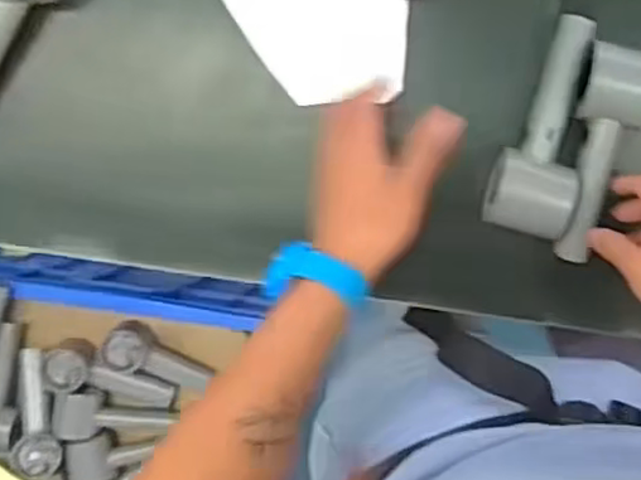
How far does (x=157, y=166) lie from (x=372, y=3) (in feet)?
0.690

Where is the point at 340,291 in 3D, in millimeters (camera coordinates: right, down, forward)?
(13, 30, 487)

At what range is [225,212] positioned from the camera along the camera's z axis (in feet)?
2.182

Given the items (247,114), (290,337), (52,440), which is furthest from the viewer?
(52,440)

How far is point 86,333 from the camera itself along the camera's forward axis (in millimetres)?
1106

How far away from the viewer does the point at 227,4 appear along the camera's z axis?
23.93 inches

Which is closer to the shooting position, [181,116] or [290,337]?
[290,337]

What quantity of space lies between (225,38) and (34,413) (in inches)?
25.65

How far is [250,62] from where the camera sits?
2.023ft

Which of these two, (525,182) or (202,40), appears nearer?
(525,182)

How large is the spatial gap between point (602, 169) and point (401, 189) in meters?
0.167

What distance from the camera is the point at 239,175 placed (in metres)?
0.652

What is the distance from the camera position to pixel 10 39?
62.3 cm

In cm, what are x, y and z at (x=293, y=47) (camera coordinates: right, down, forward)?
(-1.8, -14.2, 60.8)

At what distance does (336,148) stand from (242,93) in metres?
0.134

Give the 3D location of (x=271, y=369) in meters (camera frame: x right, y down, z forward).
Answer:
(-0.025, 0.070, 0.450)

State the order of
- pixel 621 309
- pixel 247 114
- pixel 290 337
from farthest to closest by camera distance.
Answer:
1. pixel 247 114
2. pixel 621 309
3. pixel 290 337

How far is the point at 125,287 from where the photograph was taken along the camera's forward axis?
3.776ft

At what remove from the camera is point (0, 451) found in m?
1.075

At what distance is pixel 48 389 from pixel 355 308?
692mm

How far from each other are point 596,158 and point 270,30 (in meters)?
0.255

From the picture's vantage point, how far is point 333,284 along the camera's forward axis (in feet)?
1.602

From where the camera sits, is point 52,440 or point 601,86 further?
point 52,440
